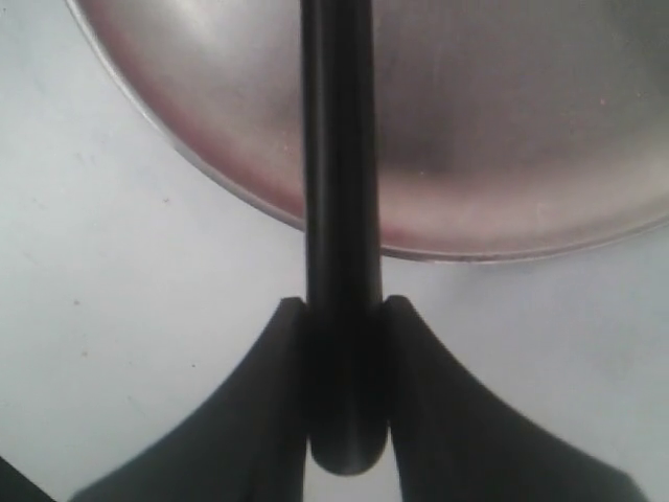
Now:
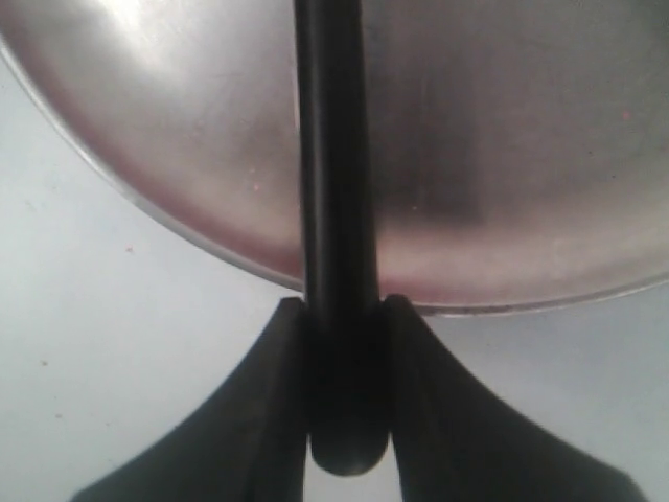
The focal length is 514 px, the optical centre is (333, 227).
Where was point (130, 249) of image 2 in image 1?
[169, 198]
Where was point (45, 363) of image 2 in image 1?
[83, 301]
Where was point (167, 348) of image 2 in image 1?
[197, 289]
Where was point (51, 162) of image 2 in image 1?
[103, 119]
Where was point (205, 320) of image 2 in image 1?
[232, 264]
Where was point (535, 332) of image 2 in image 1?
[519, 276]
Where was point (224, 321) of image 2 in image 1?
[249, 265]
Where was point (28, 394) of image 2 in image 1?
[65, 330]
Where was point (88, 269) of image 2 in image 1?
[129, 215]
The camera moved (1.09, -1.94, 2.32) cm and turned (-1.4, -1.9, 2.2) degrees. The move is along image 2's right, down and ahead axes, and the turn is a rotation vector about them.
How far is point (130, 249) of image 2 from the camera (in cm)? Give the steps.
Match in image 1: (169, 198)
Lens distortion: small
Corrected for the turn = (169, 198) rotated by (1.4, 1.9, -2.2) degrees = (186, 192)
Disparity in y = 192 − 249 = -57 px
Pixels from centre = 192 − 227 = -35 px
Depth = (focal length × move down − pixels from centre × move ahead) ÷ disparity = (514 × (-1.94) − (-35) × 2.32) ÷ (-57) = (-997.16 − (-81.2)) ÷ (-57) = -915.96 ÷ (-57) = 16.1 cm
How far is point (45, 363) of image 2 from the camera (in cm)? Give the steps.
Match in image 1: (83, 301)
Lens distortion: small
Corrected for the turn = (83, 301) rotated by (1.4, 1.9, -2.2) degrees = (107, 296)
Disparity in y = 296 − 363 = -67 px
Pixels from centre = 296 − 227 = 69 px
Depth = (focal length × move down − pixels from centre × move ahead) ÷ disparity = (514 × (-1.94) − 69 × 2.32) ÷ (-67) = (-997.16 − 160.08) ÷ (-67) = -1157.24 ÷ (-67) = 17.3 cm
